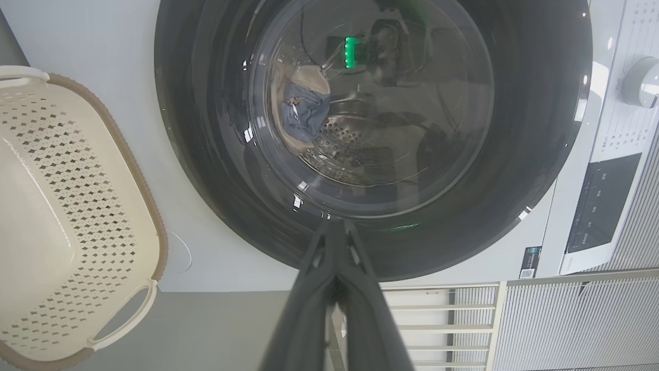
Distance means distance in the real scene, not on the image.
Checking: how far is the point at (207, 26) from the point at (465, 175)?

It comes to 35.2 cm.

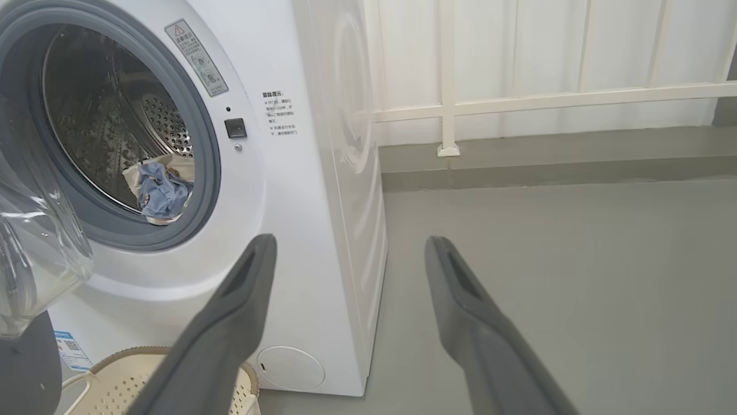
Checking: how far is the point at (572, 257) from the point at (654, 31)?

It comes to 80.1 cm.

